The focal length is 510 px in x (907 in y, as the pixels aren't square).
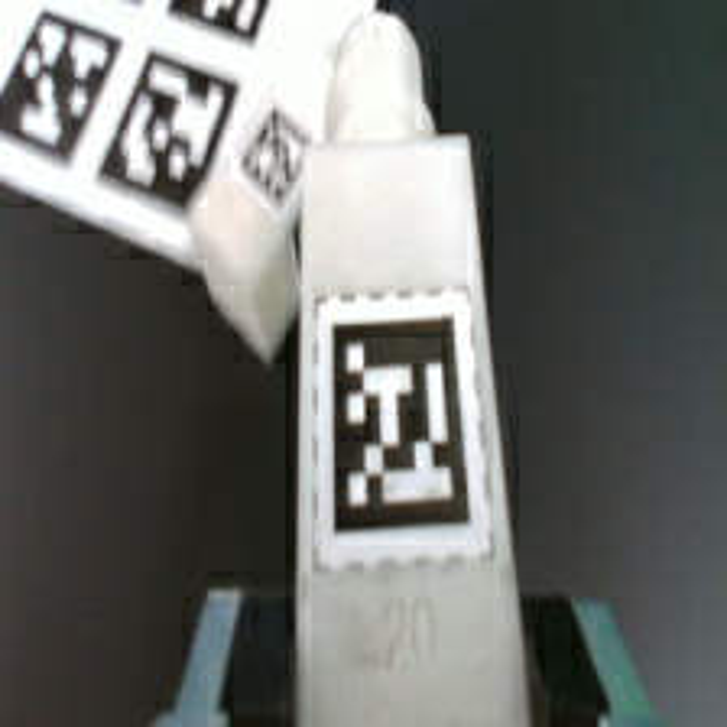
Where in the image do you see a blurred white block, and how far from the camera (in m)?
(248, 254), 0.167 m

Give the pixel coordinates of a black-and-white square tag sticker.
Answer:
(397,430)

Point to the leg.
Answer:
(391, 326)

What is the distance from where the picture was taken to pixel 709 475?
0.580ft

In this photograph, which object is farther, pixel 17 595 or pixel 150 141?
pixel 150 141

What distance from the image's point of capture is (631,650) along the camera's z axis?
161mm

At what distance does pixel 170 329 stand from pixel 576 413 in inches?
5.95

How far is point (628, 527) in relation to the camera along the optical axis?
0.17m

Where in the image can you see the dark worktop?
[115,455]

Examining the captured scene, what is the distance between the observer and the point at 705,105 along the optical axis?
22.1 cm

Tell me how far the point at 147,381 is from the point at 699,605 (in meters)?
0.19

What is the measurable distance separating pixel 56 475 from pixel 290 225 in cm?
9.6

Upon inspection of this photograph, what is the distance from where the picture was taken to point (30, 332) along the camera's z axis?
0.641 feet

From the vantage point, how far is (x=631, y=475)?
6.97 inches

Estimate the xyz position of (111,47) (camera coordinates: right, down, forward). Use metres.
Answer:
(-0.115, -0.078, 0.231)

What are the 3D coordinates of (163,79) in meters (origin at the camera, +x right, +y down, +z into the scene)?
(-0.090, -0.069, 0.225)

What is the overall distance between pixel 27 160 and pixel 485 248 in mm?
191

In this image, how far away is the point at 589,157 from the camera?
215mm

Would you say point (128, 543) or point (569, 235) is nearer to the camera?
point (128, 543)

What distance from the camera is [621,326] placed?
0.633 ft

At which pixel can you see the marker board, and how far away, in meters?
(131,115), 0.221 meters

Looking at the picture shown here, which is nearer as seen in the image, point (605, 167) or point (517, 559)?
point (517, 559)
